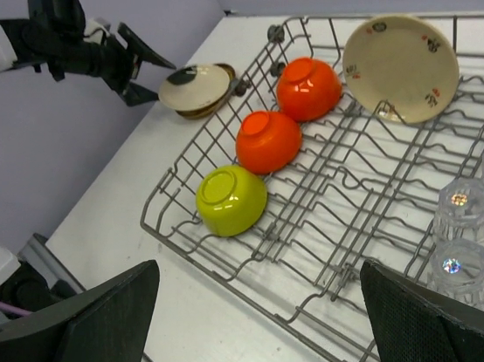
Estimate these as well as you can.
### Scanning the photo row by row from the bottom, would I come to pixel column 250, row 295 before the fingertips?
Yes.

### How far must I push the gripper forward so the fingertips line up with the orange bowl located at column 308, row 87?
About 40.5 centimetres.

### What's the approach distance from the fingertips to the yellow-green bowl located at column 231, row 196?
About 24.6 centimetres.

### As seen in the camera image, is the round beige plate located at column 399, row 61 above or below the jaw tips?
Above.

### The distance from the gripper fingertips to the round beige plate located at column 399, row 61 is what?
About 39.9 centimetres.

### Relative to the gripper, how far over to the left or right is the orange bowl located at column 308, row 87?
7.5 centimetres right.

